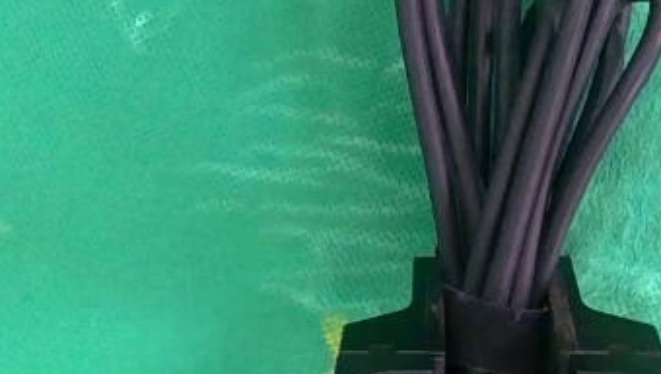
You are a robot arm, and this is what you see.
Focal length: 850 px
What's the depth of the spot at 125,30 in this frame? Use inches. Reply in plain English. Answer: About 6.9 in from the camera.
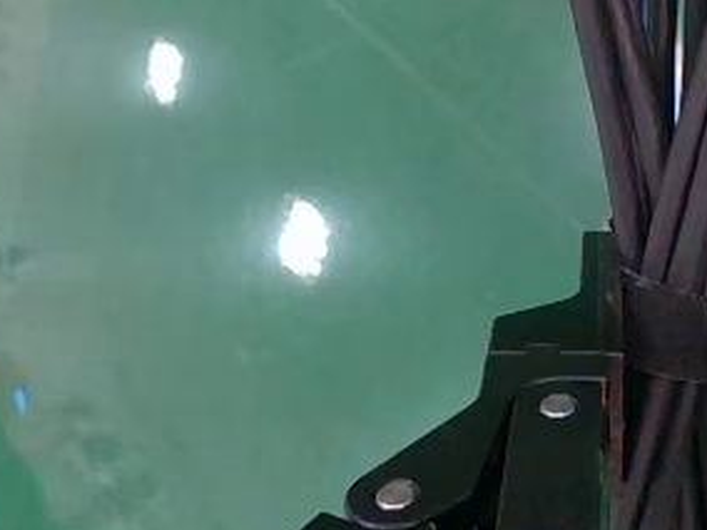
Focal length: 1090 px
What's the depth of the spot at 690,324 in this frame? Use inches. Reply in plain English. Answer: About 5.4 in from the camera.
